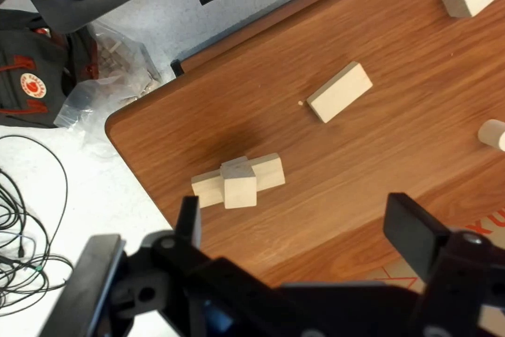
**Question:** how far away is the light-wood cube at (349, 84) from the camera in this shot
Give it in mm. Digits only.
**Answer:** 334

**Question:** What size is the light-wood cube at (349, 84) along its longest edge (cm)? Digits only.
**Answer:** 5.9

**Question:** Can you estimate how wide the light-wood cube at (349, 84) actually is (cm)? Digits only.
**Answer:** 3.1

